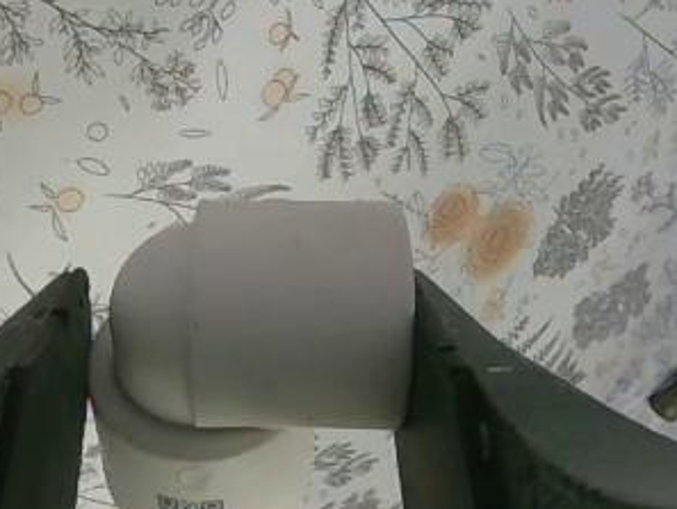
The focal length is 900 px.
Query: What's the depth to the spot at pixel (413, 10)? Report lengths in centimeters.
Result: 30.0
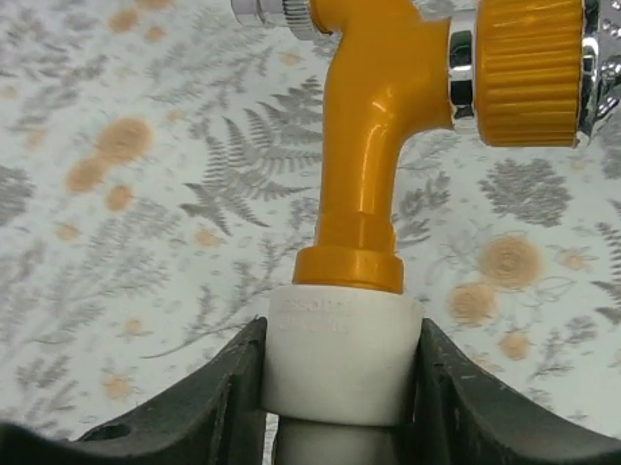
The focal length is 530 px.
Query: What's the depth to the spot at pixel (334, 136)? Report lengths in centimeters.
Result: 13.3
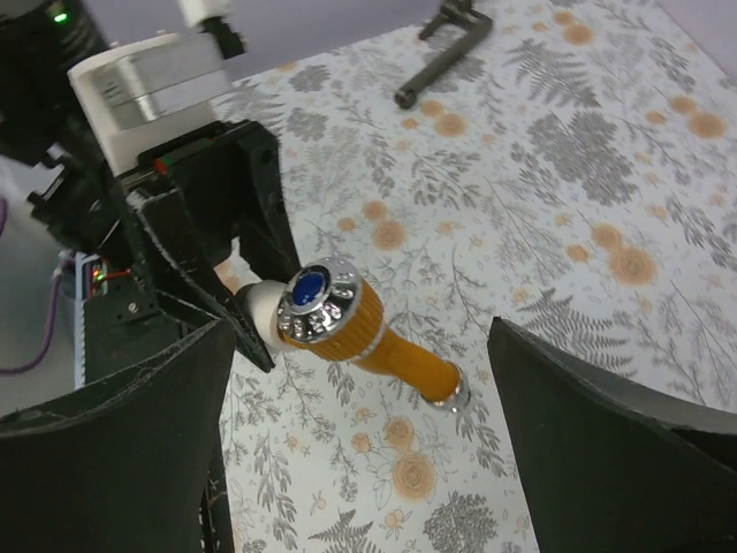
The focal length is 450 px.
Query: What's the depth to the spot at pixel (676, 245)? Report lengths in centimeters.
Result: 47.7
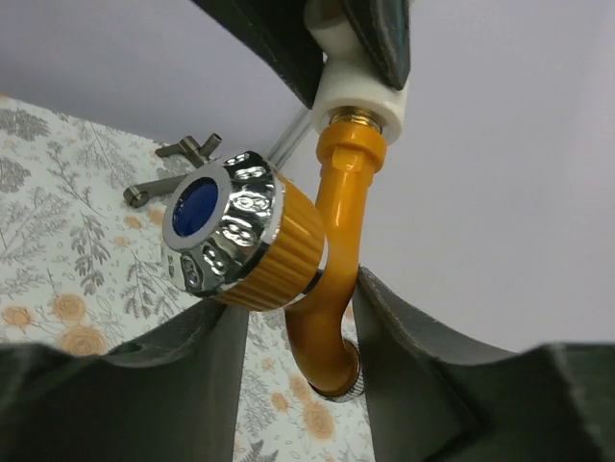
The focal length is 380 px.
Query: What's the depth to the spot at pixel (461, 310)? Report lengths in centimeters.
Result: 57.8
